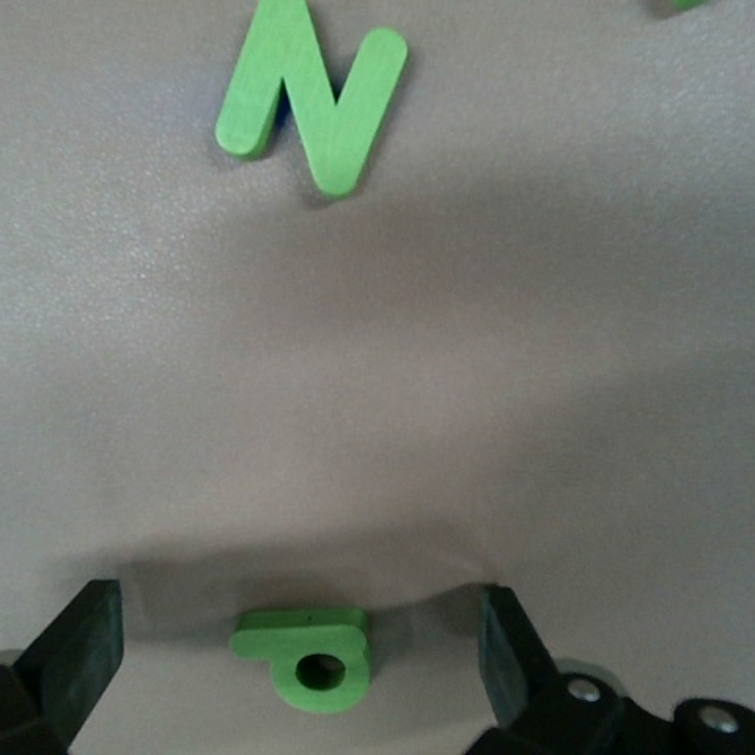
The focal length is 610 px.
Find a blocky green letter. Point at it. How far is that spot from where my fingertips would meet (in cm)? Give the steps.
Where the fingertips would meet: pixel (301, 614), depth ~ 16.4 cm
Blocky green letter: pixel (280, 54), depth ~ 11.4 cm
Forward = object depth - fingertip depth = 11.4 - 16.4 = -5.0 cm
Right of the fingertips ~ -0.1 cm
Down from the fingertips ~ -12.4 cm
Distance = sqrt(forward**2 + right**2 + down**2) = sqrt((-5.0)**2 + (-0.1)**2 + (-12.4)**2) = 13.4 cm
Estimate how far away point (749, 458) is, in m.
0.14
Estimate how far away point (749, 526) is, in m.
0.14
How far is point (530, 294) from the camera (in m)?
0.13
